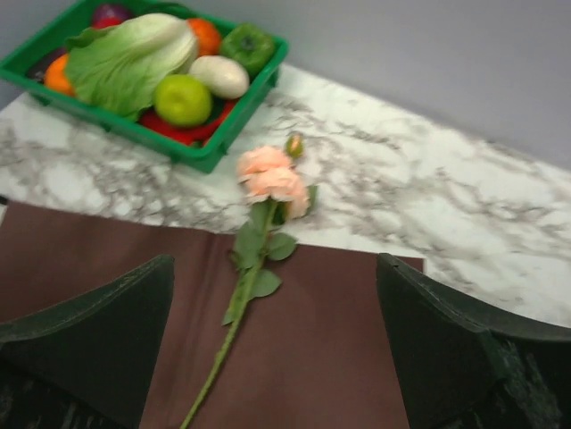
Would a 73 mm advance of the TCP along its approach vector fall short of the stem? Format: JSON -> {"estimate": true}
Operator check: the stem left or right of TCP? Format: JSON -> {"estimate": "left"}
